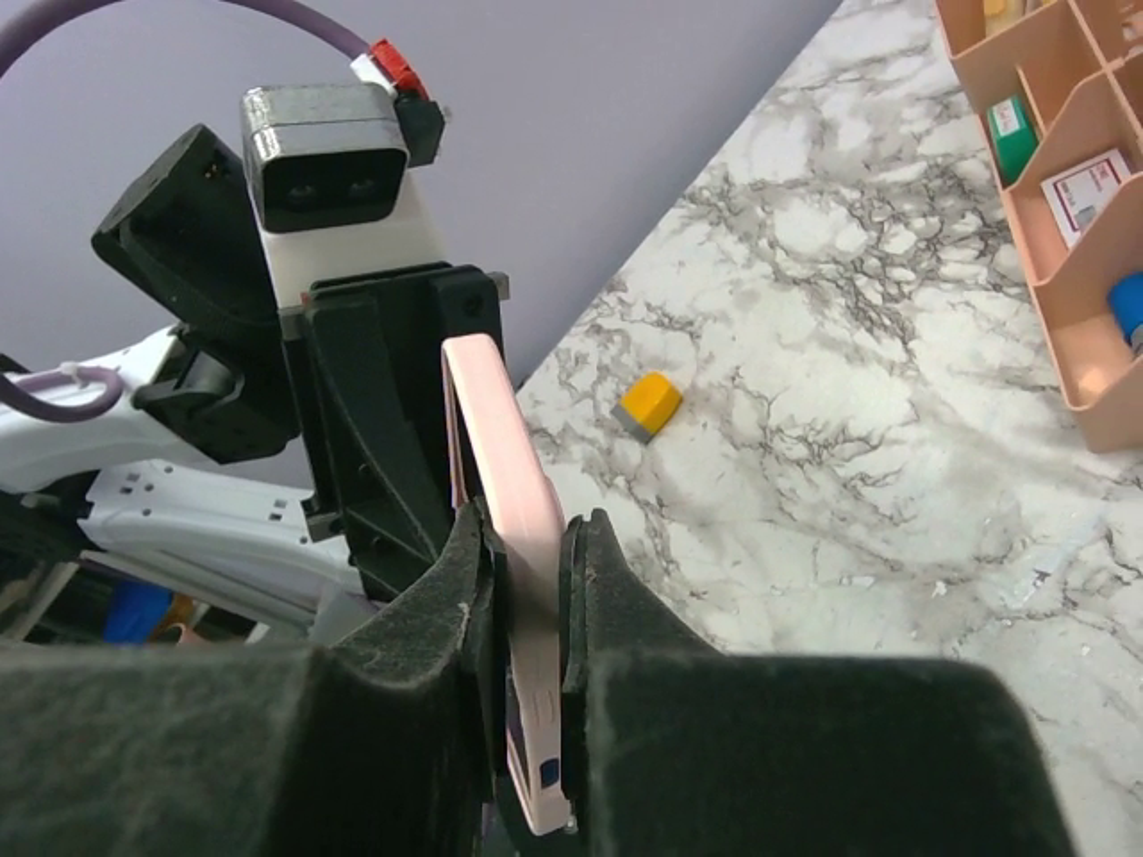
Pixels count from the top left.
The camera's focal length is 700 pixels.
Operator: Going from the phone at (525,513) to the small yellow block at (652,400), what are the camera-frame left/right, up/down and forward/back distances?
Robot: 70 mm to the right, 41 mm up and 442 mm forward
Operator: Is the small yellow block at (652,400) less wide than 23 mm? Reply YES or NO.
Robot: NO
